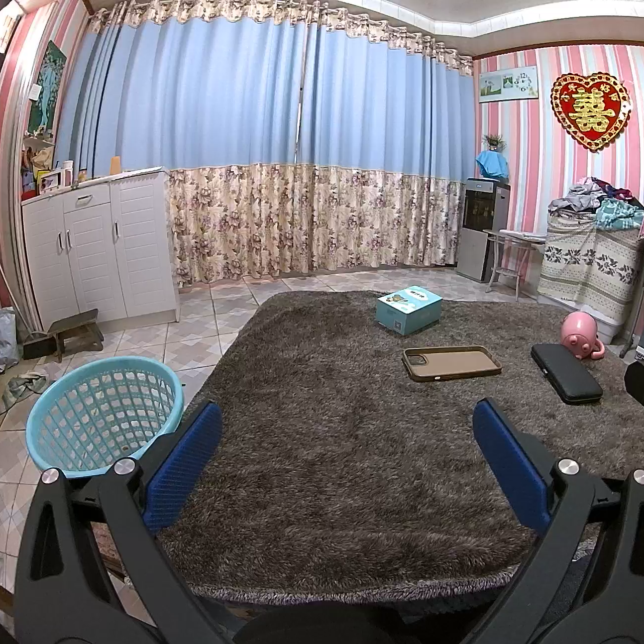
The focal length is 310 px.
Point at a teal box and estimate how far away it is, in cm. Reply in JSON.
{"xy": [408, 309], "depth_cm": 50.5}
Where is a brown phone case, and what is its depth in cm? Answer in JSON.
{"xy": [450, 363], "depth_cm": 43.8}
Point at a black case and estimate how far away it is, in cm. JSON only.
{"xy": [566, 379], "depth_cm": 36.2}
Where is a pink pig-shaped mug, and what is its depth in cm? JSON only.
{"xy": [581, 336], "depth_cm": 42.7}
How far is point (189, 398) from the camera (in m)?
1.061
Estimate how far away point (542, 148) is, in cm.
211.8
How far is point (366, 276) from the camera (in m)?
2.709
